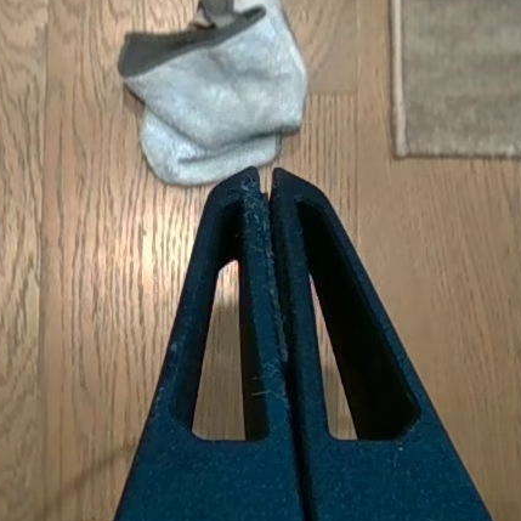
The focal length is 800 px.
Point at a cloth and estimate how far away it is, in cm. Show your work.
Location: (215, 79)
Endpoints: (144, 112), (302, 55)
Size in the image = sqrt((302 - 144)^2 + (112 - 55)^2) = 168 px
Actual size ≈ 12.8 cm
Depth = focal length * actual size / size in the image = 800 * 12.8 / 168 = 61.0 cm
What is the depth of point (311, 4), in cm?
64.7
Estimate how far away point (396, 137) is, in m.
0.639
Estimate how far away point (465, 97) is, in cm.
63.3
